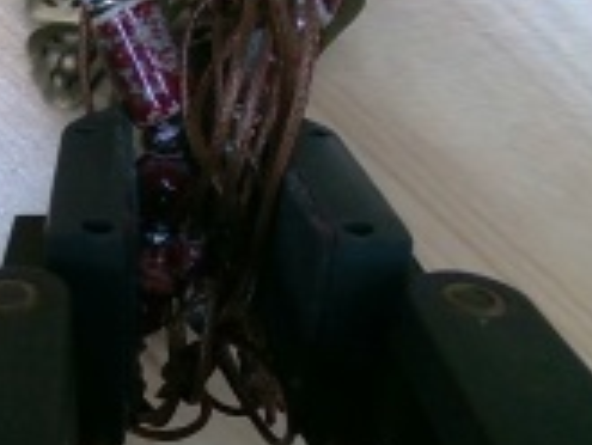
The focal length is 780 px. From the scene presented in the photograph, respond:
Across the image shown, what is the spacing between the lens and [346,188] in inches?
3.37

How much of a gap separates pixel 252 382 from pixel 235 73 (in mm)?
37

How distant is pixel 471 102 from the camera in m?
0.13

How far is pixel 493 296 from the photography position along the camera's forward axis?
0.08 m

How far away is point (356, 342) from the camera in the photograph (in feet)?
0.27

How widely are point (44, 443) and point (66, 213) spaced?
0.090ft

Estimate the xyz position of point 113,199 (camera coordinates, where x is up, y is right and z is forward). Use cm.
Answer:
(0.2, -1.9, 7.8)

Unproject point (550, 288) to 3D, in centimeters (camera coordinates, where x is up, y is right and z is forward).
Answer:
(-1.0, 4.0, 14.1)

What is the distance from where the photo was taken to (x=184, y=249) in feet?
0.30

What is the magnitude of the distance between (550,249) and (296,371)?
69 mm

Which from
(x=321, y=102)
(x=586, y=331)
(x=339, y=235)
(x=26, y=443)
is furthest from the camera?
(x=586, y=331)

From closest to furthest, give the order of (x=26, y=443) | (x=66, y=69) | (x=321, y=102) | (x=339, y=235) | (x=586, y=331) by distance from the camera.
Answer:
1. (x=26, y=443)
2. (x=339, y=235)
3. (x=66, y=69)
4. (x=321, y=102)
5. (x=586, y=331)

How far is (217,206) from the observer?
0.09 m

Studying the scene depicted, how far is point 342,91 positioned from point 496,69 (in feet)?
0.08

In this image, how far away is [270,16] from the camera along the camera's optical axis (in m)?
0.08

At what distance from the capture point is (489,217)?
13.5cm

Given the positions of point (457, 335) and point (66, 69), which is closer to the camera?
point (457, 335)

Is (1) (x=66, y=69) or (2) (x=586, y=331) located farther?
(2) (x=586, y=331)

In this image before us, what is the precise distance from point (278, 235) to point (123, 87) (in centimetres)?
2.4

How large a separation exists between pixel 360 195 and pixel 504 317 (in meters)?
0.02

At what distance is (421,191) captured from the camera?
131 millimetres

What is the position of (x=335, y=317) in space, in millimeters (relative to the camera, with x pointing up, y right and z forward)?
(-9, 3, 80)
